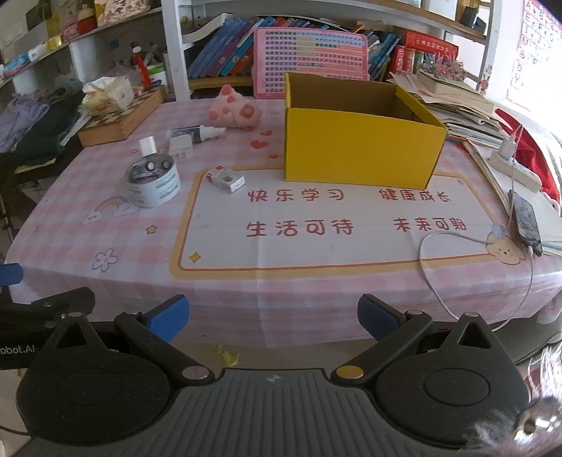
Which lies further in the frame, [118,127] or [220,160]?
[118,127]

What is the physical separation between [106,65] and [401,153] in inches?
42.55

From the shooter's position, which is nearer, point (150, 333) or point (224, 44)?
point (150, 333)

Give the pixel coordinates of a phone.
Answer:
[525,221]

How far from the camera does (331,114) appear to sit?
0.990 feet

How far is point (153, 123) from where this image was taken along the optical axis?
0.56 metres

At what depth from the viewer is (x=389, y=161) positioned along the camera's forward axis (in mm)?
349

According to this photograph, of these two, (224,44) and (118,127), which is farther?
(224,44)

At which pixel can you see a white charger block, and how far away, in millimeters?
(181, 148), 423 millimeters

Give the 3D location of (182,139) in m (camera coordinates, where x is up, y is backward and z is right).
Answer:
(0.173, -0.439, -0.164)

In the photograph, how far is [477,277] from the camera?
0.27 metres

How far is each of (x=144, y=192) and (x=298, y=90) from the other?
0.35 meters

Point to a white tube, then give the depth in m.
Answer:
(197,134), 0.459 m

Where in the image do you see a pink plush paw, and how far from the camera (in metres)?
(235, 111), 0.469 metres

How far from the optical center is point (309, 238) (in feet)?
1.04

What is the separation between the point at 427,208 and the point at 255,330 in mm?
310

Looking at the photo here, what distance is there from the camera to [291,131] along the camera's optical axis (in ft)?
1.07

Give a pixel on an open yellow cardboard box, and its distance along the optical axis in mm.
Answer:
(358, 151), 342 mm

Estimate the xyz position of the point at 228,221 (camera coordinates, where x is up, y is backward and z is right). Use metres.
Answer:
(0.017, -0.335, -0.056)

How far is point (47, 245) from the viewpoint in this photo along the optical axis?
0.31m

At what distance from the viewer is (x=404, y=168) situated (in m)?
0.36

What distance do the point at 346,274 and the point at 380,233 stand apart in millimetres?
84
